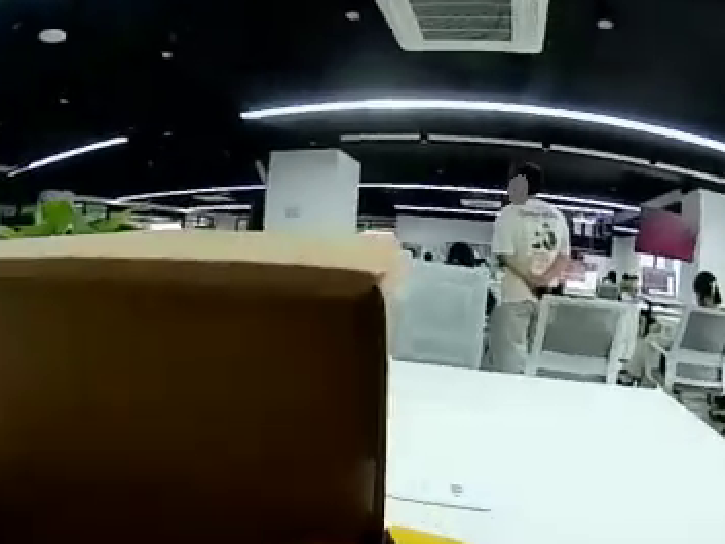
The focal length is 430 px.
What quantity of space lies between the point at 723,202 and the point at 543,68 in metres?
3.645

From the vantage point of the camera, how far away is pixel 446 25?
2344mm

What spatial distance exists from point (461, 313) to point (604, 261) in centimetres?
272.1

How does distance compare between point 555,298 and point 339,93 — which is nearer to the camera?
point 555,298

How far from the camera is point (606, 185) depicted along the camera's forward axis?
4.964 meters

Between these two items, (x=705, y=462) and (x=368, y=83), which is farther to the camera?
(x=368, y=83)

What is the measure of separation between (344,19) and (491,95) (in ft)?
5.271

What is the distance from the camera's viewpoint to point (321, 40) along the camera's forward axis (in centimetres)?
288.2

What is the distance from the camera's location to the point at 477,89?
11.443 ft

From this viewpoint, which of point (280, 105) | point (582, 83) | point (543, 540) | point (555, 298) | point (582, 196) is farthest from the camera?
point (582, 196)

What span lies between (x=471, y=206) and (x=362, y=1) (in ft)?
10.852

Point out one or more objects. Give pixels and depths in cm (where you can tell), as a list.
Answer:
- lid (122, 407)
- plant (60, 216): 58.2 cm

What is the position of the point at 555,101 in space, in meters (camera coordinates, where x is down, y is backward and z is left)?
(-1.594, -3.429, -1.717)

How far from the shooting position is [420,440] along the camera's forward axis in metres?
0.548

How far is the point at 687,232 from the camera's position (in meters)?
2.722

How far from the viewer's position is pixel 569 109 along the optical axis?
352.5cm

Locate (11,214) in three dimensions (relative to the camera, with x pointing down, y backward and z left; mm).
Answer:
(-984, -4389, 4711)

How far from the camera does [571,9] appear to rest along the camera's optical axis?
81.65 inches
